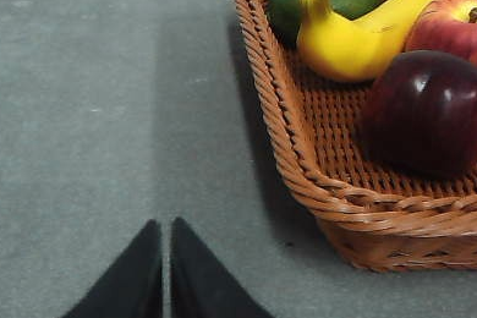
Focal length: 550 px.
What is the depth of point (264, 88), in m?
0.281
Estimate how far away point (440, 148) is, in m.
0.269
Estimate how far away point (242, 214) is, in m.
0.292
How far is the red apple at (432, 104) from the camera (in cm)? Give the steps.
True span ≈ 6.0 cm
Edges: (412, 169), (448, 54)
Span in pixels = √((448 − 412)² + (169 − 54)²) = 121 px
Depth = focal length × true span / span in pixels = 550 × 6.0 / 121 = 27.3 cm
